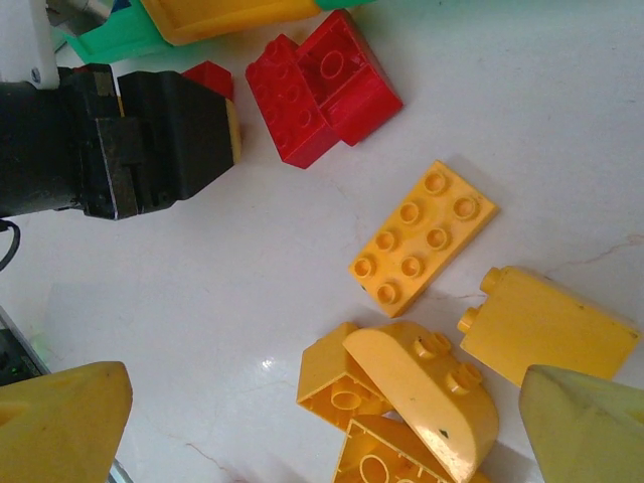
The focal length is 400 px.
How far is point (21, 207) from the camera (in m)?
0.165
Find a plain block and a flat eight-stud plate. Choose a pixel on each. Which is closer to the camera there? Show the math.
Plain block: at (543, 327), depth ≈ 11.7 cm
Flat eight-stud plate: at (423, 236), depth ≈ 16.4 cm
Comparison: 11.7 < 16.4
Closer to the camera: plain block
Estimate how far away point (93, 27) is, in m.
0.194
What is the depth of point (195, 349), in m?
0.262
